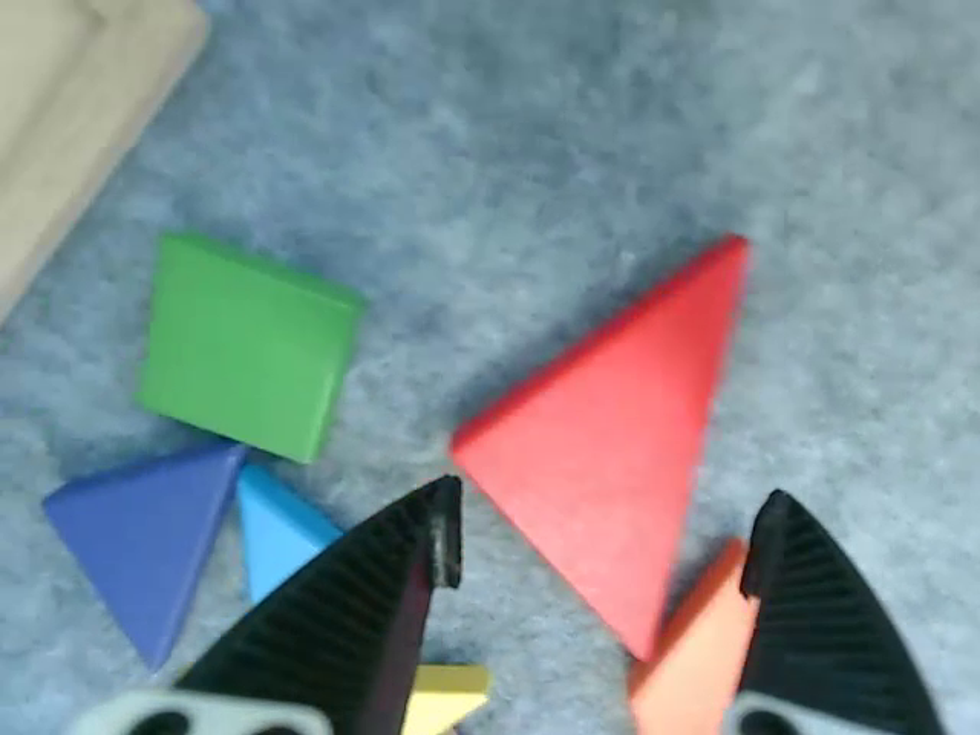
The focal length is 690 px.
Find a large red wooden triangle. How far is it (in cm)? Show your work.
Pixel: (613, 414)
Edge pixels: (500, 401), (701, 451)
Span in the image = √((701 − 500)² + (451 − 401)²) = 207 px
Physical span ≈ 4.0 cm
Depth = focal length × physical span / span in the image = 690 × 4.0 / 207 = 13.3 cm
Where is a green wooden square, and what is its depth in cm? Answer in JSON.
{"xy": [245, 346], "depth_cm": 12.8}
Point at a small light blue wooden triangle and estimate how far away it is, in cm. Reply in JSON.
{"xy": [277, 529], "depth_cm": 14.3}
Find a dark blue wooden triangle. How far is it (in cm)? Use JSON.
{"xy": [144, 529], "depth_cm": 14.3}
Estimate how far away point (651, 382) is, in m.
0.130
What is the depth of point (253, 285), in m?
0.123
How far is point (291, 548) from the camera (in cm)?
14.5
